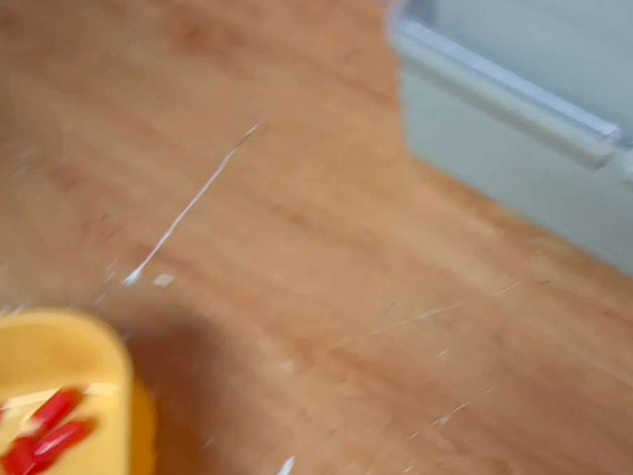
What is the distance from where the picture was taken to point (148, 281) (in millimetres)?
374

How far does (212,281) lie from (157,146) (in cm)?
13.5

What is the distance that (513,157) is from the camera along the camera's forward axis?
1.102ft

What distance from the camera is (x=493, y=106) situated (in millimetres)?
317

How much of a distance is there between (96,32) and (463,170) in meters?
0.367

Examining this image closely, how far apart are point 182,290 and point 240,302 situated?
0.041 metres

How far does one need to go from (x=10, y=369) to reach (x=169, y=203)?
0.144 m

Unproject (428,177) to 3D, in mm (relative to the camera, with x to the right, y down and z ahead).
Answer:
(97, -48, 403)

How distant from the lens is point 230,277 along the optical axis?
368 mm

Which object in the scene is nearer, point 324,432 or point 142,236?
point 324,432

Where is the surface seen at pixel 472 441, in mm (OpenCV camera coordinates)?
(98, 121, 276)

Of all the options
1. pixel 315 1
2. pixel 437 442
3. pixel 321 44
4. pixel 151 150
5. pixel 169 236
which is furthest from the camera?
pixel 315 1

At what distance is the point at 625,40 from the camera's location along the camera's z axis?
0.816 feet

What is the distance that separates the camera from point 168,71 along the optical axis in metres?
0.501

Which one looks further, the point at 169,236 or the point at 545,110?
the point at 169,236

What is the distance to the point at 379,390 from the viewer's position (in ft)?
0.999

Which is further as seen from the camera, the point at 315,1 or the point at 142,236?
the point at 315,1

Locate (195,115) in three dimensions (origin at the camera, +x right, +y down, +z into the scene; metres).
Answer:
(-0.094, -0.094, 0.466)

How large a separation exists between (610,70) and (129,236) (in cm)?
34.7

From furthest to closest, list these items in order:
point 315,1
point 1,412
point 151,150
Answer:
point 315,1 → point 151,150 → point 1,412

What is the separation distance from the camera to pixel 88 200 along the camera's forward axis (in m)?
0.421

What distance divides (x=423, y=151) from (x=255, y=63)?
189 millimetres

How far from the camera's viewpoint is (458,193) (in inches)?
15.35
